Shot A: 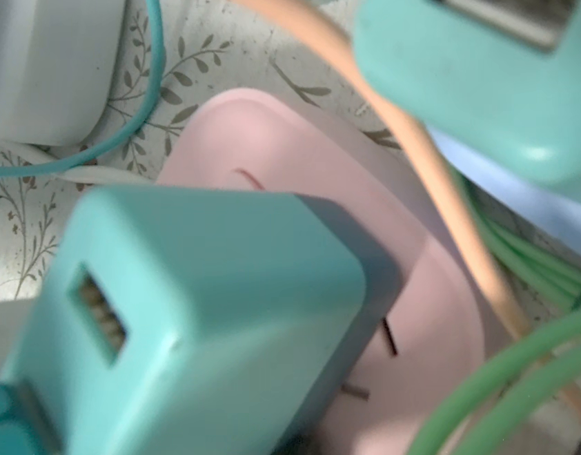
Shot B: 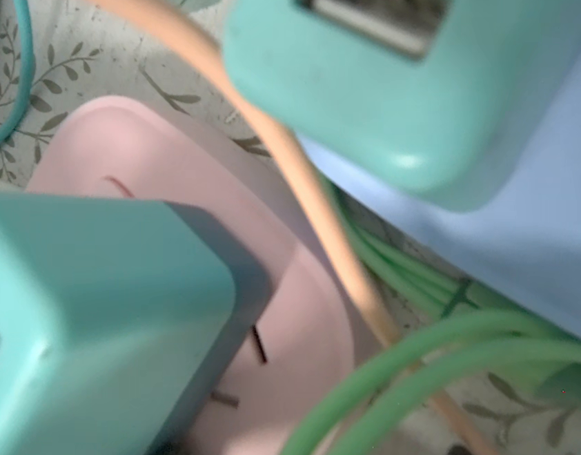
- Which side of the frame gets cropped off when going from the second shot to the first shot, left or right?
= right
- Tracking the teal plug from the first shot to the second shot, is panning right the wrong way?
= yes
